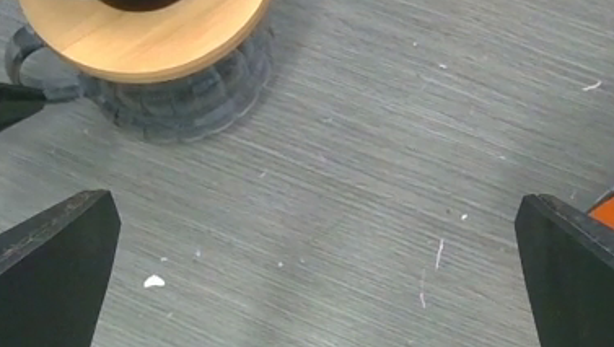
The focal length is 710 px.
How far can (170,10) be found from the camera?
309 mm

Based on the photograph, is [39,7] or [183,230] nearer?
[39,7]

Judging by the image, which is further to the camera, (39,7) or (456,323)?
(456,323)

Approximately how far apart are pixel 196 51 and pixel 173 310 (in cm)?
14.7

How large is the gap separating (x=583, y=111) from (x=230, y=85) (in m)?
0.204

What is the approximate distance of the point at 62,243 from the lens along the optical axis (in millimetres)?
125

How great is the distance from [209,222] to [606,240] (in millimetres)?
297

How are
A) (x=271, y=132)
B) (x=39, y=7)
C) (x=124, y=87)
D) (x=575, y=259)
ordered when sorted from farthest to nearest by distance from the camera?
(x=271, y=132), (x=124, y=87), (x=39, y=7), (x=575, y=259)

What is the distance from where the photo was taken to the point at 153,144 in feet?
1.325

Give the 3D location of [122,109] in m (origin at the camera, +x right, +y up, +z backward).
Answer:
(-0.099, 0.034, -0.380)

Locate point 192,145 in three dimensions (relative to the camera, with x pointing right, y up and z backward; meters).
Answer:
(-0.065, 0.016, -0.404)

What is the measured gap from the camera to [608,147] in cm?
39.5

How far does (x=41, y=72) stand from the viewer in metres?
0.420

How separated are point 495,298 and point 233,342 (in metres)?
0.139

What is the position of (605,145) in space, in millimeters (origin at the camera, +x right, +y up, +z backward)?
(170, 16, -396)

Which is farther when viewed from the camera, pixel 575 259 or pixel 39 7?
pixel 39 7

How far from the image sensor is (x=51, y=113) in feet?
1.355

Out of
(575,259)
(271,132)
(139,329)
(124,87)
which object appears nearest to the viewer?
(575,259)

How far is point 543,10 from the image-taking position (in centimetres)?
42.2

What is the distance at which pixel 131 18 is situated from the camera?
30.9 cm

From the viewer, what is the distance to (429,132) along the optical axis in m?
0.402

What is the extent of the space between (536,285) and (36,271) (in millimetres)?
92

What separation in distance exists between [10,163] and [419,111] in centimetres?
23.6
